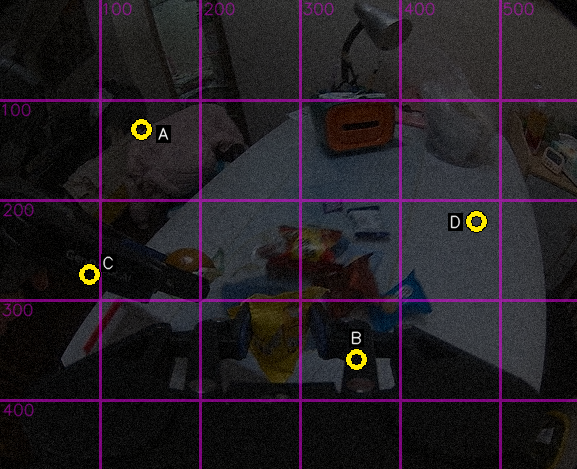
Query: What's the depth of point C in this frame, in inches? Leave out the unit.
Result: 3.8
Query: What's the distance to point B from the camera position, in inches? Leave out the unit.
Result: 2.7
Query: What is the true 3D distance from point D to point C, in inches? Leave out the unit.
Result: 23.5
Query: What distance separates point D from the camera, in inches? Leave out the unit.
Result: 17.5
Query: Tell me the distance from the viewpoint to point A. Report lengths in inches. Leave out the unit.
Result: 67.5
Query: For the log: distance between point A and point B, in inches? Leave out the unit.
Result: 86.2
